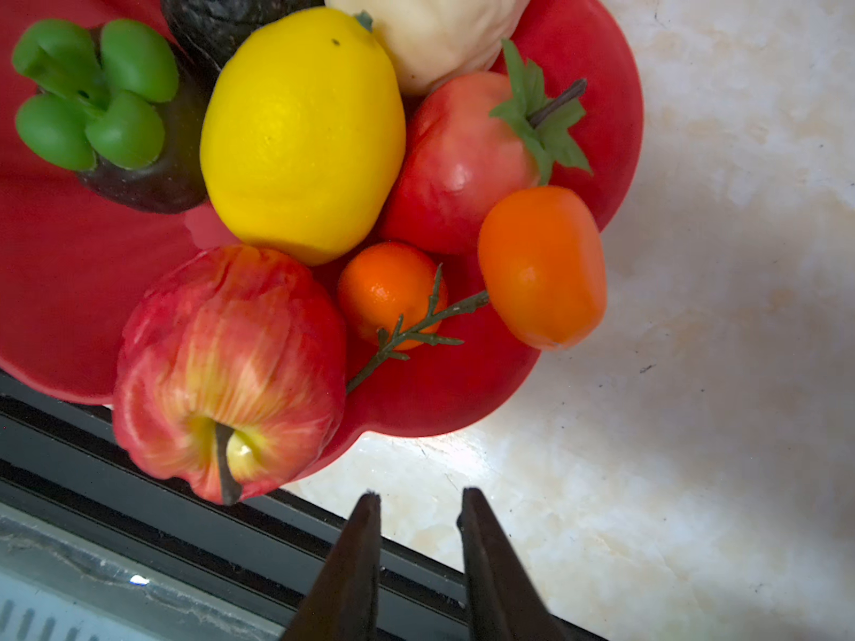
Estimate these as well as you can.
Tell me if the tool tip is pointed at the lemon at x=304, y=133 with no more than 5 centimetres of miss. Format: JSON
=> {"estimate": false}
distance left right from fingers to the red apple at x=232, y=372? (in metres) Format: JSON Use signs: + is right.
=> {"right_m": -0.046}
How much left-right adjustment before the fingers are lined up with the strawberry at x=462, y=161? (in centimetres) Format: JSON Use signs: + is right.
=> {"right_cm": 1.2}
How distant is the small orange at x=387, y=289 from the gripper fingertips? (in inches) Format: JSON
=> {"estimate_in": 2.7}
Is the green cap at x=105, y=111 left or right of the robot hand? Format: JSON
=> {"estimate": "left"}
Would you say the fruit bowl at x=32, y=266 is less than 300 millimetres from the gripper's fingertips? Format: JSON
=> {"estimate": true}
